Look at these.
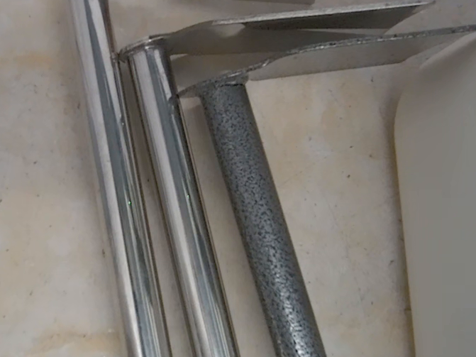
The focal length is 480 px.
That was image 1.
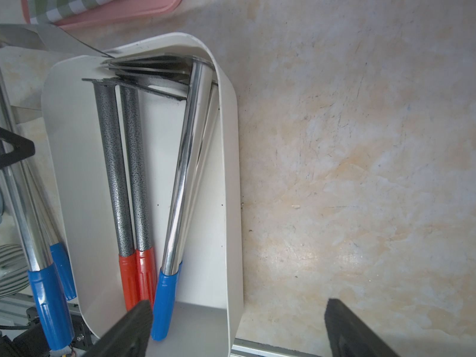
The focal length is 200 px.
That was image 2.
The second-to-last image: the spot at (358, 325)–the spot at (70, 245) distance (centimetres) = 14.8
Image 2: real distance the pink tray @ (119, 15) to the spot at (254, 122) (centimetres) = 25.0
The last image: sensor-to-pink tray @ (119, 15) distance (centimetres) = 30.2
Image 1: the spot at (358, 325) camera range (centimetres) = 26.8
